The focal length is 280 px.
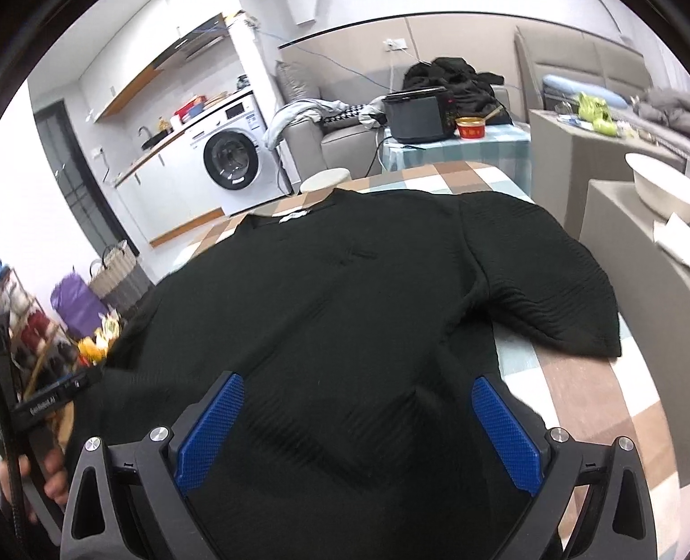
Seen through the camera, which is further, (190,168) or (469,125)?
(190,168)

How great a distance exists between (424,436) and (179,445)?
6.26 inches

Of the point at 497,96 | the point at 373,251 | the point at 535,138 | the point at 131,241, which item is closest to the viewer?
the point at 373,251

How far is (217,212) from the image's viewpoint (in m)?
2.50

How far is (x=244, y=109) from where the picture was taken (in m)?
1.83

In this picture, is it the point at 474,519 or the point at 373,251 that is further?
the point at 373,251

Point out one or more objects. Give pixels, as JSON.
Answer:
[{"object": "white bowl", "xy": [665, 189]}]

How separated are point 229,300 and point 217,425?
30.3 cm

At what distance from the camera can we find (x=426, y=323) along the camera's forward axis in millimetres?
240

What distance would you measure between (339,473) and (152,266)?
3.06 meters

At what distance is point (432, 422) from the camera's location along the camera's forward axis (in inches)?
6.59

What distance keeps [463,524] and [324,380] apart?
0.16 metres

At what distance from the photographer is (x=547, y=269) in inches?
9.38

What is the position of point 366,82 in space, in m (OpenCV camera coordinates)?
(0.181, -1.915, 2.160)

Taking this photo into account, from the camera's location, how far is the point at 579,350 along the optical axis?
169mm

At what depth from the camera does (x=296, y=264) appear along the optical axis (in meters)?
0.38

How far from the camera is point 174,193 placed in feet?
7.77

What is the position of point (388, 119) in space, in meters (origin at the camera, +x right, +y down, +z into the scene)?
(0.187, -0.734, 1.089)
